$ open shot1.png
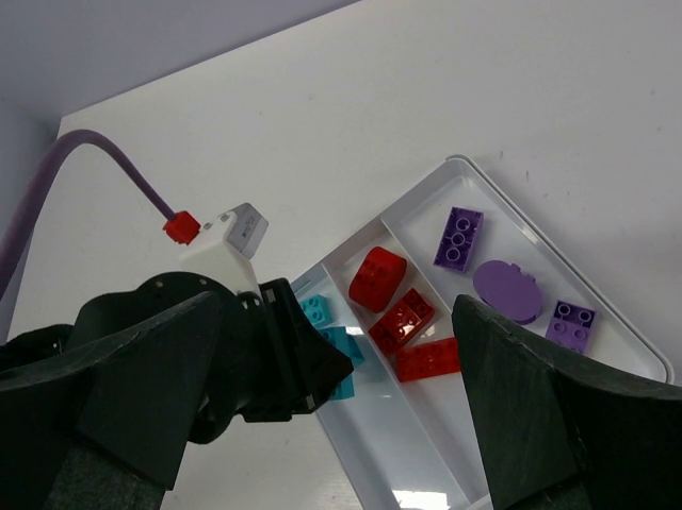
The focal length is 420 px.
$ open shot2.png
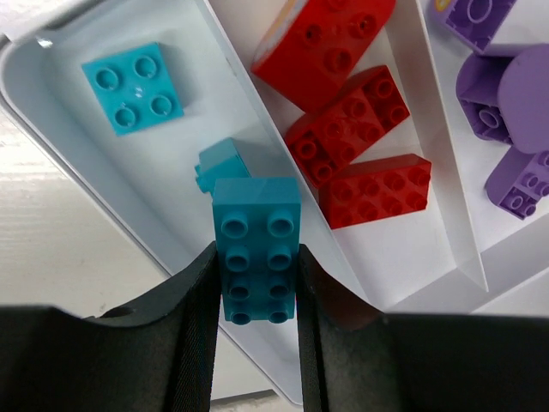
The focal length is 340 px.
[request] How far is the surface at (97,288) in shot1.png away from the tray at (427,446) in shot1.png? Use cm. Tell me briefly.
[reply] Straight line: 53.9 centimetres.
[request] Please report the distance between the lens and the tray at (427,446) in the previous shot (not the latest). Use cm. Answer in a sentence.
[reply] The depth is 38.4 centimetres.
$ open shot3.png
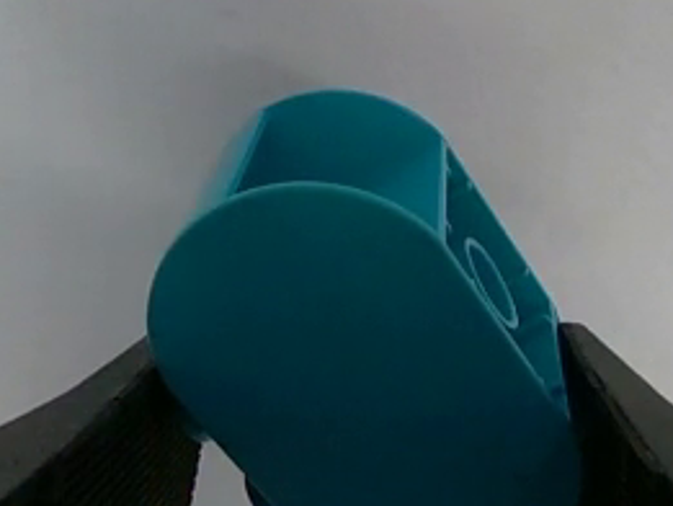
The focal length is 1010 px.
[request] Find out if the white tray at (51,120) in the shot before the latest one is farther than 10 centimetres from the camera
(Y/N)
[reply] Y
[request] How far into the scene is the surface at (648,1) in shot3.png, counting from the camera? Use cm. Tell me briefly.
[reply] 20.9 centimetres from the camera.
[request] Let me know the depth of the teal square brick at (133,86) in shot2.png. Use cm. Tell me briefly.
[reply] 13.8 centimetres.
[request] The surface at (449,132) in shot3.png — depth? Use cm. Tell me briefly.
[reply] Roughly 20.8 centimetres.
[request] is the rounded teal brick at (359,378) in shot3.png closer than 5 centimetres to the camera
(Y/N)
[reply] N
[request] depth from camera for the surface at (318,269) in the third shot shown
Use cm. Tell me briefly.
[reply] Roughly 11.0 centimetres from the viewpoint.
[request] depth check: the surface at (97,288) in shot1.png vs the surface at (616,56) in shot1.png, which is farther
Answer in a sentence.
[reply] The more distant is the surface at (97,288) in shot1.png.
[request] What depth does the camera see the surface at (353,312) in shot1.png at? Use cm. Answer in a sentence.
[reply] The surface at (353,312) in shot1.png sits about 42.4 centimetres away.
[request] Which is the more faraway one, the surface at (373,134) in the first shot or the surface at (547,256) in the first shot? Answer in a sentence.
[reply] The surface at (373,134) in the first shot lies farther out.
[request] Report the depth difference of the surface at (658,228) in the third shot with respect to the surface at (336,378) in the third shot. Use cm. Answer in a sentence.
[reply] It's 11.7 centimetres farther away.
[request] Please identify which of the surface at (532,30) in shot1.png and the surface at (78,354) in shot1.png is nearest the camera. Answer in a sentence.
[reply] The surface at (78,354) in shot1.png is nearer the lens.
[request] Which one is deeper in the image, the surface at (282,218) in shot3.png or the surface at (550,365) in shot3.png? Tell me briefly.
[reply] Farther: the surface at (550,365) in shot3.png
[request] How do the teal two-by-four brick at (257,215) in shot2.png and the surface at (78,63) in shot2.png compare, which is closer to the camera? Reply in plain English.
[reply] The teal two-by-four brick at (257,215) in shot2.png, by the look of it.
